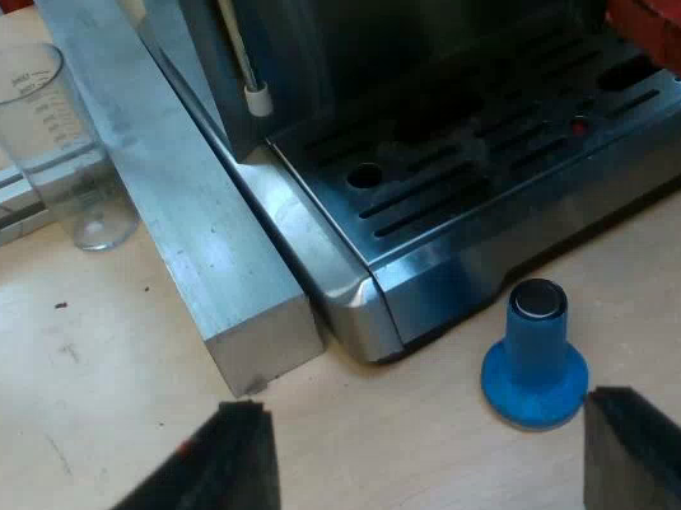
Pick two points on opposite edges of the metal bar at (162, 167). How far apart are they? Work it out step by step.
Actual size ≈ 5.0 cm
Endpoints: (126, 187), (207, 144)
Apparent size = √((207 - 126)² + (187 - 144)²) = 92 px
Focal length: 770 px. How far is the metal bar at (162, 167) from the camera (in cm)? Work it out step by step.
Depth = focal length · actual size / apparent size = 770 · 5.0 / 92 = 41.8 cm
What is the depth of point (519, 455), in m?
0.353
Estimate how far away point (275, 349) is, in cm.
37.9
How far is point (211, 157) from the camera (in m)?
0.430
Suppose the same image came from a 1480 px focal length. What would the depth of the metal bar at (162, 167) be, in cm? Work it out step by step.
Depth = focal length · actual size / apparent size = 1480 · 5.0 / 92 = 80.4 cm
